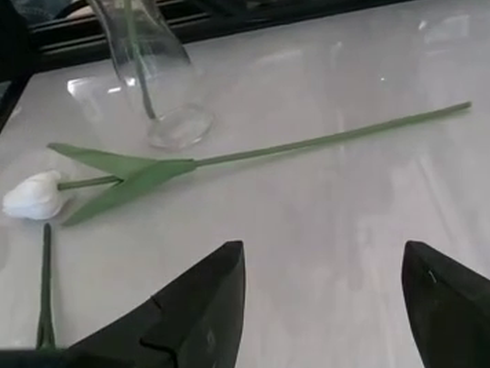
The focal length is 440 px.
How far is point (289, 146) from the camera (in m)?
0.313
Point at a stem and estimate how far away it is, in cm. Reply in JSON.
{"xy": [420, 117], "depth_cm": 31.0}
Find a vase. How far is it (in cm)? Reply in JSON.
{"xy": [157, 73], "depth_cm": 30.2}
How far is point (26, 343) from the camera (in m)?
0.249
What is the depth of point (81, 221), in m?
0.304
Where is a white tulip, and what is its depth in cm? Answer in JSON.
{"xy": [32, 200], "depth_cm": 29.2}
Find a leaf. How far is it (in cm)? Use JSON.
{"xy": [163, 170], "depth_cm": 30.6}
